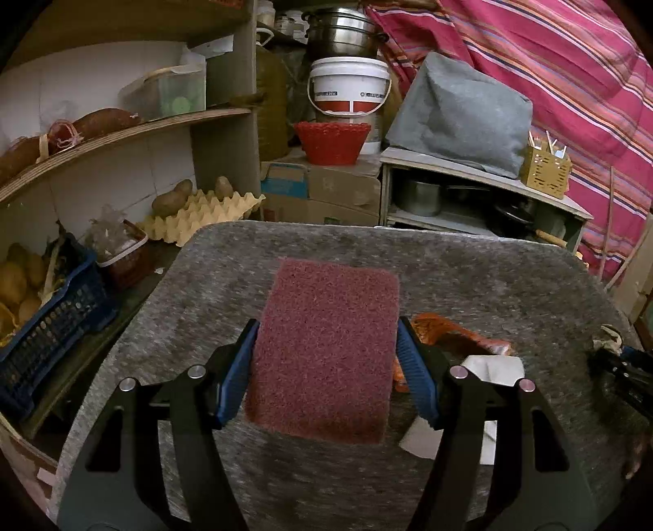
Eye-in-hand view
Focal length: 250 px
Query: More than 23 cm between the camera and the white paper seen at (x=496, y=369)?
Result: no
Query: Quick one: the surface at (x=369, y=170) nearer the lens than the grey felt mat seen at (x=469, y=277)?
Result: no
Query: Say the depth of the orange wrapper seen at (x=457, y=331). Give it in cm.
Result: 17.0
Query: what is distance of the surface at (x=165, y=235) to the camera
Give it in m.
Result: 0.531
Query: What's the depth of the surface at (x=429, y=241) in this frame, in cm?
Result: 34.3
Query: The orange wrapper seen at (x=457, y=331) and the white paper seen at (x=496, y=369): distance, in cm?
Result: 4.6
